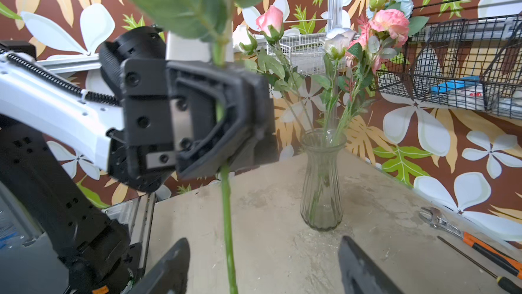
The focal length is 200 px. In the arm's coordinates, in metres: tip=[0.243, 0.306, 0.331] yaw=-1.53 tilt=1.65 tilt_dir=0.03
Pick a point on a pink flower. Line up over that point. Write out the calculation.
Pink flower: pixel (389, 20)
Going straight down, the gripper lands at: (264, 247)
Gap right in the picture ~ 0.221 m
Gap up in the picture ~ 0.311 m
Picture right, in the arm's axes = (cos(yaw), sin(yaw)) = (cos(-1.53), sin(-1.53)) = (0.041, -0.999)
Picture up, in the arm's axes = (-sin(yaw), cos(yaw)) = (0.999, 0.041)
Move = gap right * picture right + gap up * picture up = 0.221 * (0.041, -0.999) + 0.311 * (0.999, 0.041) = (0.320, -0.208) m
Target = tip + move = (0.243, 0.306) + (0.320, -0.208) = (0.563, 0.098) m
Distance to move = sqrt(0.320**2 + (-0.208)**2) = 0.382 m
Lined up before the move (within 0.02 m)? 0.382 >= 0.02, so no
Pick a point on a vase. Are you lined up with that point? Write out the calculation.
Vase: pixel (320, 205)
Going straight down, the gripper lands at: (264, 247)
Gap right in the picture ~ 0.111 m
Gap up in the picture ~ 0.304 m
Picture right, in the arm's axes = (cos(yaw), sin(yaw)) = (cos(-1.53), sin(-1.53)) = (0.041, -0.999)
Picture up, in the arm's axes = (-sin(yaw), cos(yaw)) = (0.999, 0.041)
Move = gap right * picture right + gap up * picture up = 0.111 * (0.041, -0.999) + 0.304 * (0.999, 0.041) = (0.308, -0.098) m
Target = tip + move = (0.243, 0.306) + (0.308, -0.098) = (0.551, 0.208) m
Distance to move = sqrt(0.308**2 + (-0.098)**2) = 0.323 m
Lined up (within 0.02 m)? 0.323 >= 0.02, so no
